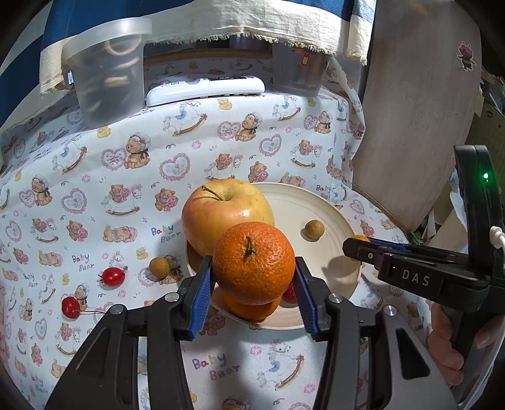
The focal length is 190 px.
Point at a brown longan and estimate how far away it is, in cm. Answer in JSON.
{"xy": [313, 229], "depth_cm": 22.0}
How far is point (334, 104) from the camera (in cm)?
26.2
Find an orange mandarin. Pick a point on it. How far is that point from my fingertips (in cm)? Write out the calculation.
Where the fingertips would meet: pixel (251, 260), depth ≈ 13.1 cm
Orange mandarin: pixel (253, 262), depth ≈ 9.5 cm
Ahead = object depth − fingertip depth = 9.5 − 13.1 = -3.6 cm
Right of the fingertips ≈ 0.1 cm
Down from the fingertips ≈ -0.9 cm
Straight-line distance = √(ahead² + right² + down²) = √((-3.6)² + 0.1² + (-0.9)²) = 3.7 cm
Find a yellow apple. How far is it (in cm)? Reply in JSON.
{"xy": [226, 214], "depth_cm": 15.6}
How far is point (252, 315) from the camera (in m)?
0.14
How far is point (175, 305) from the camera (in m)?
0.07
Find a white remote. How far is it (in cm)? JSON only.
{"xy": [205, 90], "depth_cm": 17.9}
